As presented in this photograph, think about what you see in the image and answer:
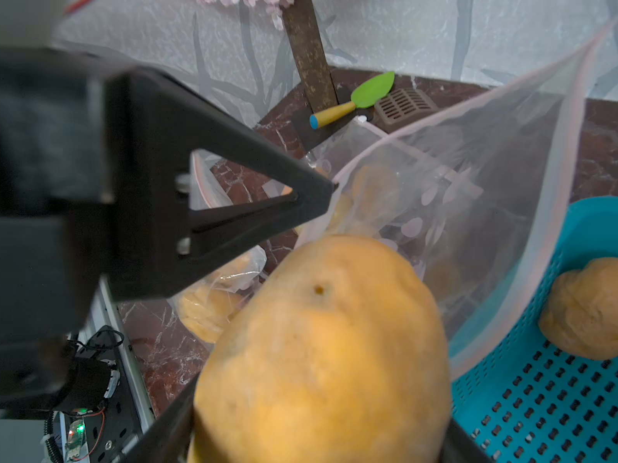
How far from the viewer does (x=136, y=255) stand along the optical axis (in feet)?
0.258

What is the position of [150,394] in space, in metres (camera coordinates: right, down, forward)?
(-0.227, 0.217, 0.363)

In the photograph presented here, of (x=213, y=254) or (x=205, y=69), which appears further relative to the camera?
(x=205, y=69)

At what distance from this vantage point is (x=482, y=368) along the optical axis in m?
0.229

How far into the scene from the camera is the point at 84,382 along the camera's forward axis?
351 mm

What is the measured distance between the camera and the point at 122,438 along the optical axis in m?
0.064

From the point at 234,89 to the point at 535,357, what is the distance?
2.339 ft

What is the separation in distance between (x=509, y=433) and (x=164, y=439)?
29.4cm

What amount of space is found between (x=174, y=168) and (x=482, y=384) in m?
0.304

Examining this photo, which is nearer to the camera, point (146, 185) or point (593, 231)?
point (146, 185)

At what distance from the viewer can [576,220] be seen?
0.208m

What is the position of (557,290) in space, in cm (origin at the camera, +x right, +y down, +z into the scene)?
(21.0, 4.7, 22.7)

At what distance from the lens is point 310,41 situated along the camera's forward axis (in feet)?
1.422

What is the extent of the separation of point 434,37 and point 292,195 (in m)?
0.553

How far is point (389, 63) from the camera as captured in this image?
23.44 inches

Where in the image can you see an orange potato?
(324, 352)

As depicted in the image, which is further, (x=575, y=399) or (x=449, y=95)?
(x=449, y=95)

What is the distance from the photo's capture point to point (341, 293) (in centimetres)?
7.0
